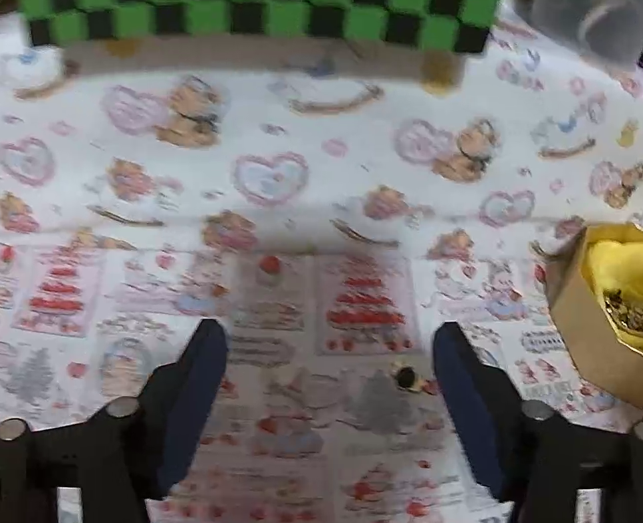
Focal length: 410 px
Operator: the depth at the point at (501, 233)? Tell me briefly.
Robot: About 23 cm from the camera.
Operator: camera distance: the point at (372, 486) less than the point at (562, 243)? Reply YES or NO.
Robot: YES
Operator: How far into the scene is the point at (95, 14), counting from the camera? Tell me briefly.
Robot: The camera is 10 cm from the point at (95, 14).
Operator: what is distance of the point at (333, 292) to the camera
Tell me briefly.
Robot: 22 cm, roughly.
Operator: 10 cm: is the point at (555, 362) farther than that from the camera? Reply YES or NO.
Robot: YES
